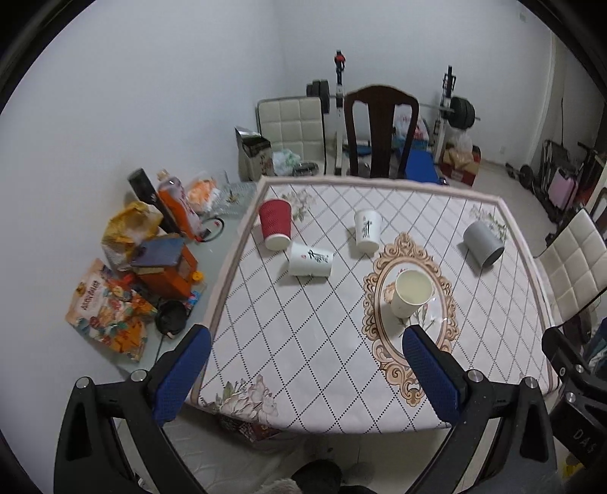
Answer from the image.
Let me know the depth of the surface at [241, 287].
It's 19.9 inches away.
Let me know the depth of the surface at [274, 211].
It's 21.2 inches away.
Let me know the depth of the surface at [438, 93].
It's 61.2 inches away.
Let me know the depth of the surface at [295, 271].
It's 18.6 inches away.
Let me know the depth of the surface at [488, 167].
It's 77.8 inches away.
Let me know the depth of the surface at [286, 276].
It's 20.1 inches away.
